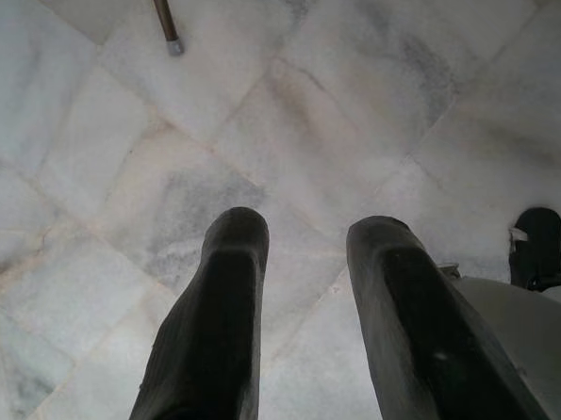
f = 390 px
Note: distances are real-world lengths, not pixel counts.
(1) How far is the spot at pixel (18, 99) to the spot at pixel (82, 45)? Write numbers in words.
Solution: One hundred fifty-eight millimetres
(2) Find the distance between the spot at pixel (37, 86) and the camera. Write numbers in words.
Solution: Six hundred ninety-two millimetres
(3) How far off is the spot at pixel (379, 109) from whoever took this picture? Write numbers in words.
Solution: Six hundred twelve millimetres
